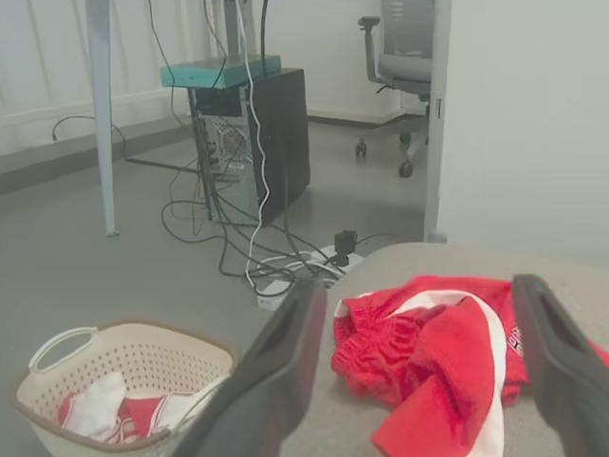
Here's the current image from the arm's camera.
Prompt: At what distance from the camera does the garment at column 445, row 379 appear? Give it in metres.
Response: Around 0.30 m

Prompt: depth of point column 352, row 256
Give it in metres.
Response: Around 1.41 m

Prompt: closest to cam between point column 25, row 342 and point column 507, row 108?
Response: Point column 507, row 108

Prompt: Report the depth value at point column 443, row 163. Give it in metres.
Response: Around 0.90 m

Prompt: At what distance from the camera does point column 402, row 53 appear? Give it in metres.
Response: Around 2.31 m

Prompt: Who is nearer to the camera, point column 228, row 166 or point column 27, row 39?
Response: Point column 228, row 166

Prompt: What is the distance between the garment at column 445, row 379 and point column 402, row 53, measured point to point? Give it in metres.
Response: Around 2.27 m

